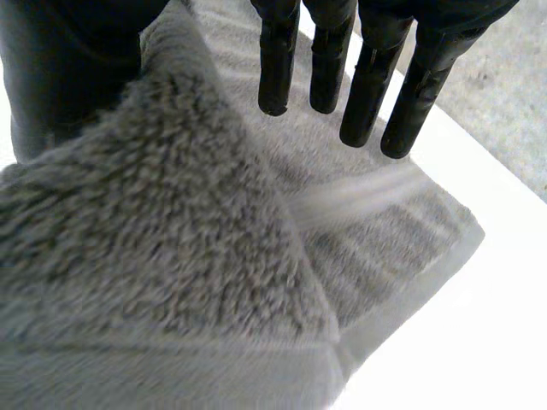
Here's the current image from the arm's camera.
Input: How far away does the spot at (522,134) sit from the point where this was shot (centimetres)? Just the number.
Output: 51.2
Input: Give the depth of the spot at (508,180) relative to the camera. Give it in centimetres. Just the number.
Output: 48.4
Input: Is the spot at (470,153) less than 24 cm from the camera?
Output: Nope
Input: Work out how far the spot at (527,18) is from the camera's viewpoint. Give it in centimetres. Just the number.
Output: 47.2
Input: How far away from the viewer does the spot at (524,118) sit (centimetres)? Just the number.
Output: 50.5
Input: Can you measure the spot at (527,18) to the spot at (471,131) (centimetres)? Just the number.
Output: 16.8
